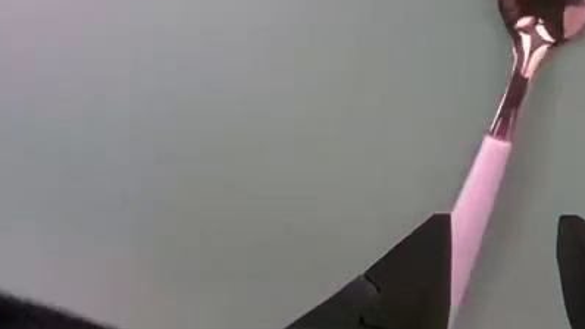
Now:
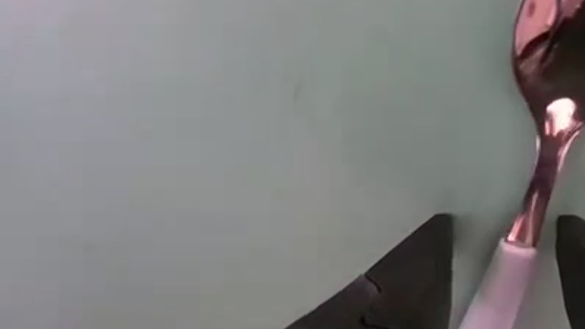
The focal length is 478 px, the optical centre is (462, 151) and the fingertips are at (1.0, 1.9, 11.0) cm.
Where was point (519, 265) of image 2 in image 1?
[499, 154]
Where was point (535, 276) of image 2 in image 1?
[512, 165]
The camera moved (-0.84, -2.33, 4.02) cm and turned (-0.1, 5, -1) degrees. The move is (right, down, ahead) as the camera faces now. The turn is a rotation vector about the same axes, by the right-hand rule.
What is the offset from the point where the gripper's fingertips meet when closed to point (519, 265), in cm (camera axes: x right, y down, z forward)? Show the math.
In image 1: (499, 154)
Lens distortion: small
Corrected for the turn = (499, 154) rotated by (0.1, -5, 1) degrees = (457, 153)
Shift in y = 153 − 265 = -112 px
Pixels from centre = 153 − 151 = 2 px
Depth = (focal length × move down − pixels from centre × move ahead) / shift = (478 × (-2.33) − 2 × 4.02) / (-112) = (-1113.74 − 8.04) / (-112) = -1121.78 / (-112) = 10.0 cm
Right of the camera = (x − centre x) × depth / focal length = (519 − 462) × 10.0 / 478 = 1.2 cm
Down from the camera = (y − centre y) × depth / focal length = (265 − 151) × 10.0 / 478 = 2.4 cm
From the fingertips = (right, down, depth) − fingertips = (1.2, 2.4, 10.0) − (1.0, 1.9, 11.0) = (0.2, 0.5, -1.0) cm
Between the fingers? yes
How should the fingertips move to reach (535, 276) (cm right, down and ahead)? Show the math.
In image 1: (512, 165)
Lens distortion: small
Corrected for the turn = (512, 165) rotated by (0.1, -5, 1) degrees = (470, 165)
Shift in y = 165 − 276 = -111 px
Pixels from centre = 165 − 151 = 14 px
Depth = (focal length × move down − pixels from centre × move ahead) / shift = (478 × (-2.33) − 14 × 4.02) / (-111) = (-1113.74 − 56.28) / (-111) = -1170.02 / (-111) = 10.5 cm
Right of the camera = (x − centre x) × depth / focal length = (535 − 462) × 10.5 / 478 = 1.6 cm
Down from the camera = (y − centre y) × depth / focal length = (276 − 151) × 10.5 / 478 = 2.7 cm
From the fingertips = (right, down, depth) − fingertips = (1.6, 2.7, 10.5) − (1.0, 1.9, 11.0) = (0.6, 0.8, -0.5) cm
Between the fingers? yes
